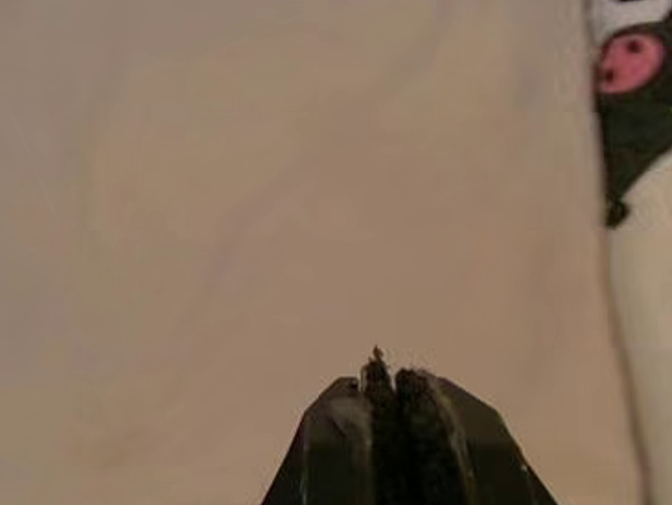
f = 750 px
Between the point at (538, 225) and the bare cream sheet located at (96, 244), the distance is 23.8 cm.
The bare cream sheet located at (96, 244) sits 39.5 cm from the camera.
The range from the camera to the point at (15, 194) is 41.1 cm.
